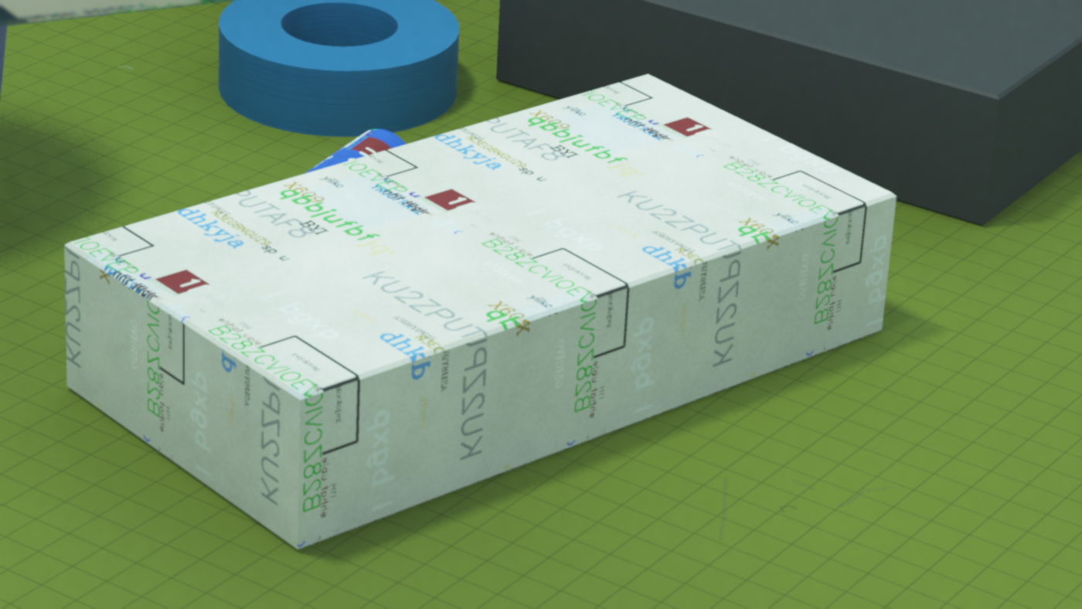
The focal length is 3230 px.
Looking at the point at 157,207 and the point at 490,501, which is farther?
the point at 157,207

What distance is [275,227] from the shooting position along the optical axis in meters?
0.725

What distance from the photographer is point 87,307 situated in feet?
2.338

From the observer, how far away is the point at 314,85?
0.856 m

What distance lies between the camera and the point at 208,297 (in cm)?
69.3

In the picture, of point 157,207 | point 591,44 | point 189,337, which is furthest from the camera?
point 591,44

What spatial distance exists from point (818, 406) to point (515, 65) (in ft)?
0.630

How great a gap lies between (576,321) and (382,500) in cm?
5.9

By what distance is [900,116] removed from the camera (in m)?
0.832

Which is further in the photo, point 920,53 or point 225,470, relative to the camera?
point 920,53

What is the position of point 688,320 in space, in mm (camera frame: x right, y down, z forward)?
(33, 4, 726)

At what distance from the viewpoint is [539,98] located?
2.926 ft

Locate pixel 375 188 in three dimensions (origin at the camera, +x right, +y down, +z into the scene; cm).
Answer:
(-3.8, -2.7, 74.6)

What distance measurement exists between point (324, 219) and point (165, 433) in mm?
65

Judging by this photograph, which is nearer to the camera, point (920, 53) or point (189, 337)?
point (189, 337)

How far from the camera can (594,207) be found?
743 mm

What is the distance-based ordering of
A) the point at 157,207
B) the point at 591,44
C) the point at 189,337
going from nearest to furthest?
the point at 189,337 < the point at 157,207 < the point at 591,44

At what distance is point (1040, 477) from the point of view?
0.716 m

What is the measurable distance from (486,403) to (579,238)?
5.4cm

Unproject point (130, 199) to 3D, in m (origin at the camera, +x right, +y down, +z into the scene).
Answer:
(-0.104, -0.027, 0.820)

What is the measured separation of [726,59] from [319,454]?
0.766 ft

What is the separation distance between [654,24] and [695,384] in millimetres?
158

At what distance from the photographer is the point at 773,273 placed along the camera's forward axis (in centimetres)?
74.0
